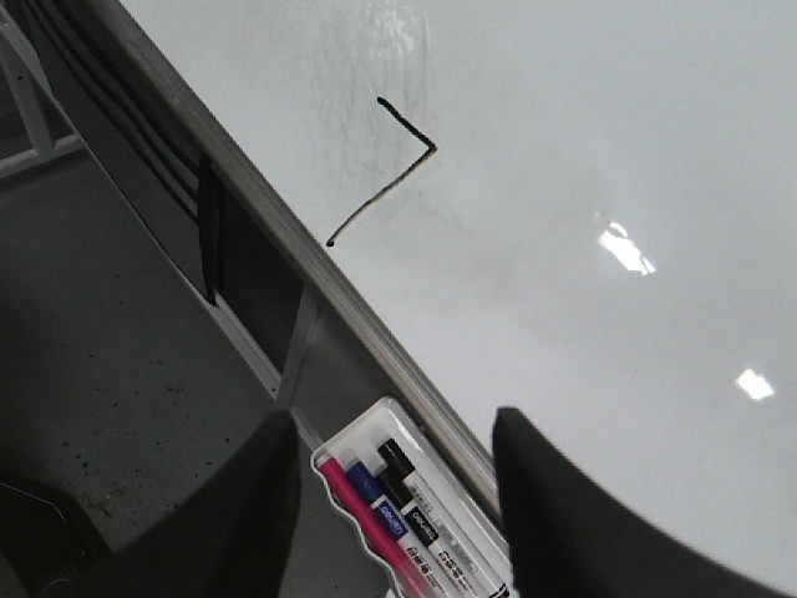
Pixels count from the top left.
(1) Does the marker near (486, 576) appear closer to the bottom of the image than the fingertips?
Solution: Yes.
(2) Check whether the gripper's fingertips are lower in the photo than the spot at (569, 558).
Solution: No.
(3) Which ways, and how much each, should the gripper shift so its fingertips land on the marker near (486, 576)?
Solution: The marker near (486, 576) is 6.4 cm right, 28.9 cm down and 25.0 cm forward.
